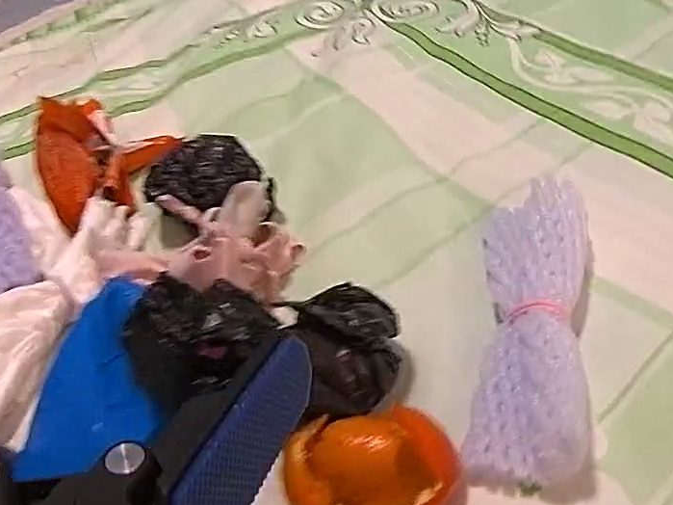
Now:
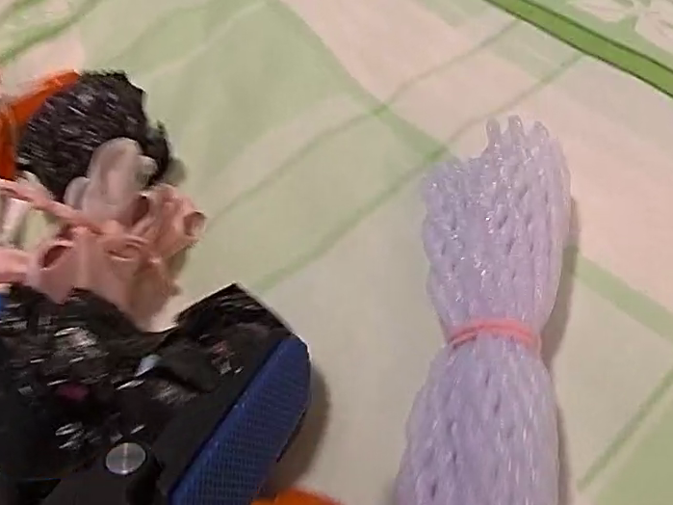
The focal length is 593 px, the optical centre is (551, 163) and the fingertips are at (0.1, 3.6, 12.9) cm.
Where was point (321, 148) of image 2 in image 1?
[398, 204]
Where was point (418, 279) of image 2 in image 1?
[479, 288]
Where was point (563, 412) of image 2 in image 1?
[585, 372]
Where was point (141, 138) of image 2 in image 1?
[260, 184]
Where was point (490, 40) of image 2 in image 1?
[522, 133]
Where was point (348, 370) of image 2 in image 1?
[429, 345]
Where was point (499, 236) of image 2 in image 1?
[541, 248]
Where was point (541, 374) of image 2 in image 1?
[572, 334]
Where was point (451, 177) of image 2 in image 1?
[502, 218]
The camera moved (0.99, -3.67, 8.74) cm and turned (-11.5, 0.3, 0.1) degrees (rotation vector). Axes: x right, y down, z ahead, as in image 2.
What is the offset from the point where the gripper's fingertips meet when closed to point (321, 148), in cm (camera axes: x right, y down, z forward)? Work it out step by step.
Match in image 1: (398, 204)
Lens distortion: too large to triangulate
Estimated depth ≈ 24.2 cm
Right of the camera ≈ -9.9 cm
Down from the camera ≈ -0.6 cm
From the fingertips = (right, down, depth) - fingertips = (-9.9, -0.6, 24.2) - (0.1, 3.6, 12.9) = (-10.0, -4.2, 11.3) cm
Between the fingers? no
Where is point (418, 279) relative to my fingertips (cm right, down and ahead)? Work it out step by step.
Match in image 1: (479, 288)
Lens distortion: small
Corrected for the turn = (479, 288) rotated by (11.5, -0.3, -0.1) degrees = (478, 167)
Disparity in y = 167 - 279 = -112 px
Pixels from centre = 167 - 163 = 4 px
Depth = (focal length · move down - pixels from centre · move ahead) / disparity = (593 · (-3.67) - 4 · 8.74) / (-112) = (-2176.31 - 34.96) / (-112) = -2211.27 / (-112) = 19.7 cm
Right of the camera ≈ -4.6 cm
Down from the camera ≈ 4.0 cm
From the fingertips = (right, down, depth) - fingertips = (-4.6, 4.0, 19.7) - (0.1, 3.6, 12.9) = (-4.7, 0.4, 6.8) cm
Between the fingers? no
